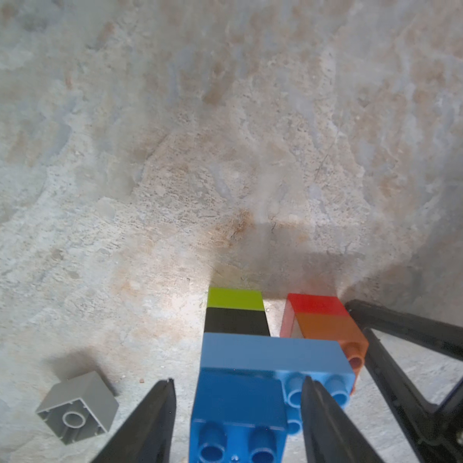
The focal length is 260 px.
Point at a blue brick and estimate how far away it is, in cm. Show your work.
Position in the image: (237, 421)
Opposite edges: (192, 416), (286, 419)
Span in pixels = √((286 − 192)² + (419 − 416)²) = 94 px
True span ≈ 3.0 cm
Depth = focal length × true span / span in pixels = 260 × 3.0 / 94 = 8.3 cm
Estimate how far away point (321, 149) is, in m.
0.126
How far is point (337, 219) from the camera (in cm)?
13.8
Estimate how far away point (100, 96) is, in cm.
11.4
